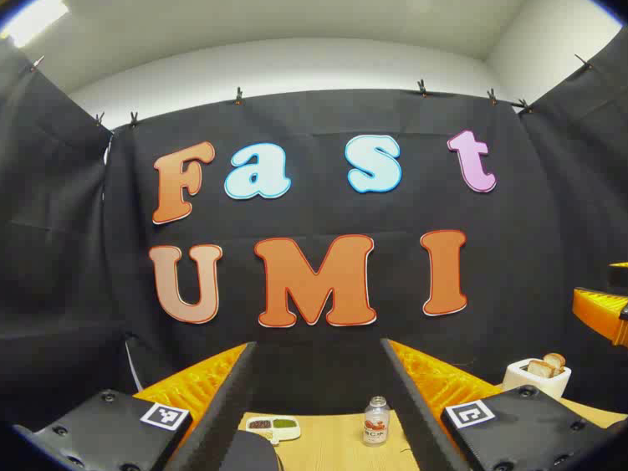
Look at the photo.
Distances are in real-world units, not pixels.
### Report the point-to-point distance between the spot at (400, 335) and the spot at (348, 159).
Roughly 67.4 centimeters

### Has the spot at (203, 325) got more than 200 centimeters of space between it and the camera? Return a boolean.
False

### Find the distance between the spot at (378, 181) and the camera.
Roughly 84.1 centimeters

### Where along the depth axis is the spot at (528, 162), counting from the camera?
Roughly 71.0 centimeters

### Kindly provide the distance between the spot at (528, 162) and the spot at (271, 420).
Roughly 134.5 centimeters

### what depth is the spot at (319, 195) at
Roughly 85.0 centimeters

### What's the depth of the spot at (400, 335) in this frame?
Roughly 74.8 centimeters

